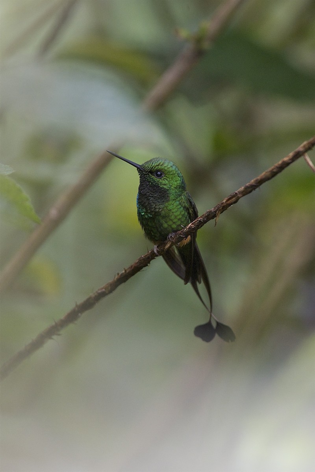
Camera distance of the green hummingbird near column 169, row 220, in cm? No need to be exact. -> 33
